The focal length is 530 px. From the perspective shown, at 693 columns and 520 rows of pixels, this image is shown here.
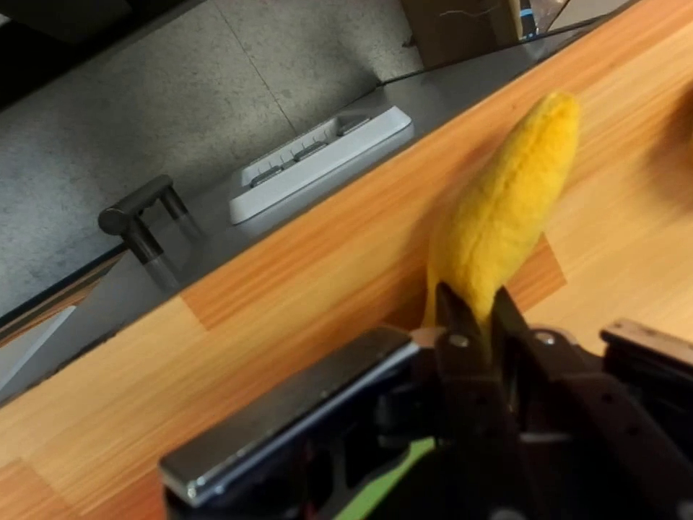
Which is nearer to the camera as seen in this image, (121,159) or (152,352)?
(152,352)

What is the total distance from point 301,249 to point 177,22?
60.2 centimetres

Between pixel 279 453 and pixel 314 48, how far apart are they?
0.696 meters

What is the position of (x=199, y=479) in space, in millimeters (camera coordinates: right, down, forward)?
(-23, 34, 84)

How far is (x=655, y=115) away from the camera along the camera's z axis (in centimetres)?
18.9

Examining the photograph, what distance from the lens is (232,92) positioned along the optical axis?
0.711m

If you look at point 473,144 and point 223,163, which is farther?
point 223,163

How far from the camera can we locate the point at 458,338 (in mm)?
128

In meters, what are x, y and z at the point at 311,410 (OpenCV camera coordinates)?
(-0.006, 0.028, 0.100)

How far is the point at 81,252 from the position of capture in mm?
730

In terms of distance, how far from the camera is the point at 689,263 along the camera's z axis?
20.9cm

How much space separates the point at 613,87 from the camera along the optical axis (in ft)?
0.602

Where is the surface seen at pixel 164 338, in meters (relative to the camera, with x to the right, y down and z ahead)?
(-0.059, 0.026, 0.180)

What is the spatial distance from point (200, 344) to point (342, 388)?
90 mm

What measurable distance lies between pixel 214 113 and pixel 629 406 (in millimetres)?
697

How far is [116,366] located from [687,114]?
0.223m

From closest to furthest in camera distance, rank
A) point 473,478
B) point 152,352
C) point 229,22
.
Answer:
point 473,478 < point 152,352 < point 229,22

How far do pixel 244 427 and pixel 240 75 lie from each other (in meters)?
0.679

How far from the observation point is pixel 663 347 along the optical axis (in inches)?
4.57

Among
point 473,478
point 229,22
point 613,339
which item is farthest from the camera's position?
point 229,22

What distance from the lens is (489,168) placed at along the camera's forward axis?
0.160m

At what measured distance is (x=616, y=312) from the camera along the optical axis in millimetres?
209

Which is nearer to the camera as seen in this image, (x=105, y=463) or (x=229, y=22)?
(x=105, y=463)
